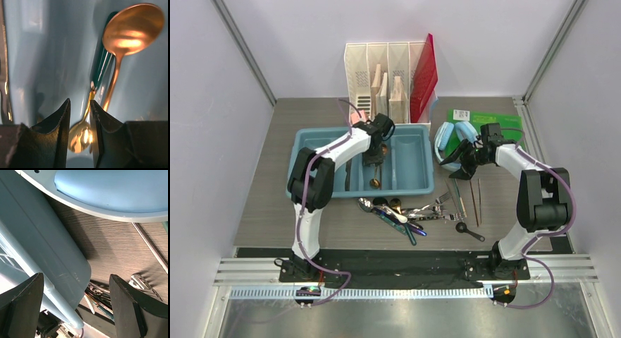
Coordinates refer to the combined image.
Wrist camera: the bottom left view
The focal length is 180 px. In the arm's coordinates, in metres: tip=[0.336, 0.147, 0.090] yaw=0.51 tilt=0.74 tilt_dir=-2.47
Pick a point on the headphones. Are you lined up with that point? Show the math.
Headphones: at (138, 185)
Where the gripper would land if lowered straight down: (125, 226)
Offset right in the picture: about 0.013 m
Offset up in the picture: about 0.073 m
Picture right, in the arm's axes = (cos(yaw), sin(yaw)) = (cos(0.51), sin(0.51)) = (0.873, 0.488)
Picture up, in the arm's axes = (-sin(yaw), cos(yaw)) = (-0.488, 0.873)
Move = offset right * picture right + offset up * picture up = 0.013 * (0.873, 0.488) + 0.073 * (-0.488, 0.873) = (-0.024, 0.070) m
Target = tip + move = (0.336, 0.147) + (-0.024, 0.070) = (0.312, 0.217) m
Length of the move = sqrt((-0.024)^2 + 0.070^2) = 0.074 m
Lined up (within 0.02 m)? 0.074 >= 0.02, so no
